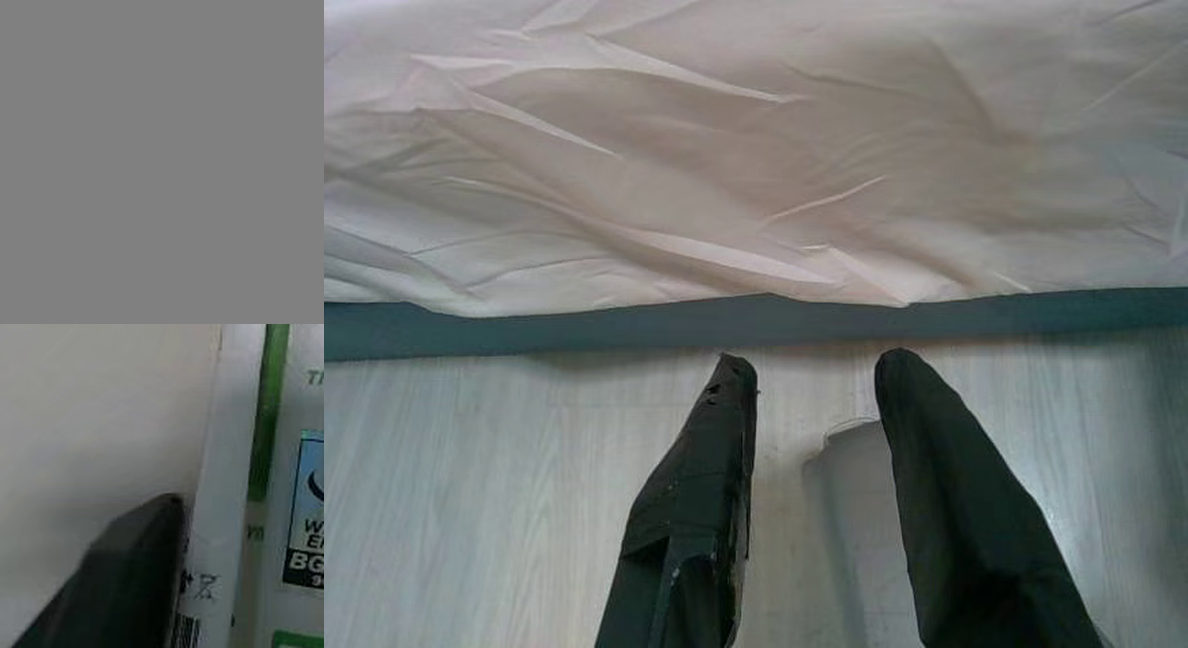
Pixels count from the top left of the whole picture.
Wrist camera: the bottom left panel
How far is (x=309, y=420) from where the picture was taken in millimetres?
96

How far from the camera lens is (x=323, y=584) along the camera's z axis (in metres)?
0.09

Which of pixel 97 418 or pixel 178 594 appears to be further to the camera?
pixel 97 418

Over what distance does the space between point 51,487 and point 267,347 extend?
0.04 metres

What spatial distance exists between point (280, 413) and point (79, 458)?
0.04 metres

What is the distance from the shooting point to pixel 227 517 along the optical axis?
91 mm

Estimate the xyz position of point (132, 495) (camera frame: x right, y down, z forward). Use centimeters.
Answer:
(-0.4, 0.2, 11.5)

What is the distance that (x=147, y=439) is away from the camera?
11.5 cm

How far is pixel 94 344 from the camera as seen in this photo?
12.1 cm

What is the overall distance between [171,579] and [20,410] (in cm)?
4.2

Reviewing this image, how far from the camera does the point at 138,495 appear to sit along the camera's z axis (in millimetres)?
115

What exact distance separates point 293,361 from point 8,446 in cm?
5.1

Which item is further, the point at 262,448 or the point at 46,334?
the point at 46,334

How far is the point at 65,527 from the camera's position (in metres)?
0.12

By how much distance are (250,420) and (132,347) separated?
3.4 centimetres

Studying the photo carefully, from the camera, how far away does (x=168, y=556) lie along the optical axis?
99mm

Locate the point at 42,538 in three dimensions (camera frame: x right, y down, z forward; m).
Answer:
(-0.019, 0.008, 0.116)

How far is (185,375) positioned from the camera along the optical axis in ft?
0.38

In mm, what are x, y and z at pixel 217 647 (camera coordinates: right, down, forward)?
(8, 21, 90)

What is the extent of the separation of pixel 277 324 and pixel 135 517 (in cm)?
3.7

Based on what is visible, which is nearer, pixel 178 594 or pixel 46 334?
pixel 178 594
